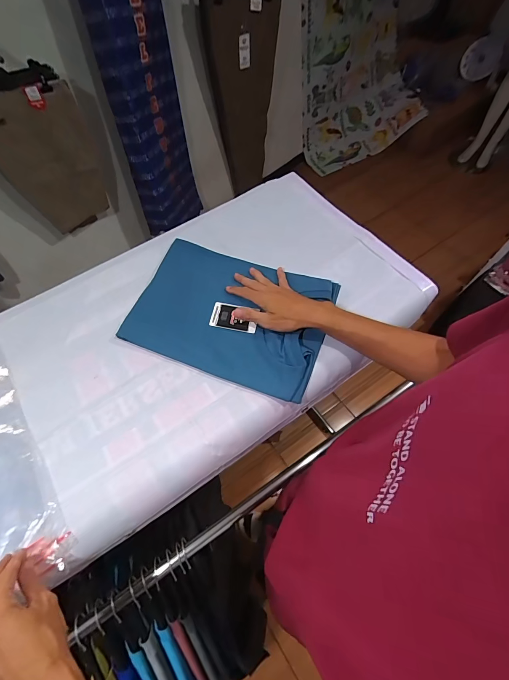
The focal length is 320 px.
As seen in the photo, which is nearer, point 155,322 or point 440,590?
point 440,590

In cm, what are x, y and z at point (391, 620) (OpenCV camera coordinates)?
(7.9, 16.5, 19.7)

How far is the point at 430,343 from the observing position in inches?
19.21

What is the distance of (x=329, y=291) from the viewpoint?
23.44 inches

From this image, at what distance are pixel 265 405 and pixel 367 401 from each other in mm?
1122

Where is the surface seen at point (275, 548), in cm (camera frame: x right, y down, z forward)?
(2.4, 26.7, 41.3)

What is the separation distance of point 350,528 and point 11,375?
22.42 inches

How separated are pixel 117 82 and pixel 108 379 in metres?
1.19

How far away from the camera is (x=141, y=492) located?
0.45 meters

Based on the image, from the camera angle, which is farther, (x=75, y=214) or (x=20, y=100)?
(x=75, y=214)

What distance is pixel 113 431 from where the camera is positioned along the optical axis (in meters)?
0.49

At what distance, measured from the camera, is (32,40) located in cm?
107.7

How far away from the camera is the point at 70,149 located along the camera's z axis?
3.922ft

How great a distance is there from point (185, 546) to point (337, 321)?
0.45 metres

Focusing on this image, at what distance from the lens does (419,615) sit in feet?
0.59

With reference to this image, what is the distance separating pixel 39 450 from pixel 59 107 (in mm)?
1240

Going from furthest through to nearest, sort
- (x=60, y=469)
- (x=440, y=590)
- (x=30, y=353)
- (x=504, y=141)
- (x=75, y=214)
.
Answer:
(x=504, y=141)
(x=75, y=214)
(x=30, y=353)
(x=60, y=469)
(x=440, y=590)

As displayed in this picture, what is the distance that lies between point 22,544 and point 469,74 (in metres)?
3.04

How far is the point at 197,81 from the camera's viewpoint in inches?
60.78

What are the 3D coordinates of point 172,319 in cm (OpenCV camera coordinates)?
(-15.4, -3.7, 57.8)

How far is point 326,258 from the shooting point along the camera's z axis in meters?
0.65

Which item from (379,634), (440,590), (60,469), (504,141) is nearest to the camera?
(440,590)

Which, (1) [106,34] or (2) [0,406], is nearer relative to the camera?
(2) [0,406]
